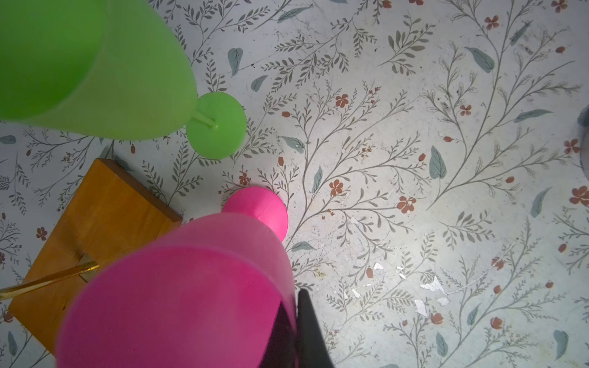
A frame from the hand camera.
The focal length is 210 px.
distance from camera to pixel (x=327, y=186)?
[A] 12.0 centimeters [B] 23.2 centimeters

B

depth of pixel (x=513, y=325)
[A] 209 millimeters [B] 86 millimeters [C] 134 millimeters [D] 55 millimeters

A

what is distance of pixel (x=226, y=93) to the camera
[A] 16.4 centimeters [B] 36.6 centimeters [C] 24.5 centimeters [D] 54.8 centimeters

C

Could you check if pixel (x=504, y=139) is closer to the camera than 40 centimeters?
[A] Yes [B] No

A

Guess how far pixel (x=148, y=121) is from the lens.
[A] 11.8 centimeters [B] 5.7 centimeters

A

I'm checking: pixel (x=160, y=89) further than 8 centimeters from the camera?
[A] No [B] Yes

B

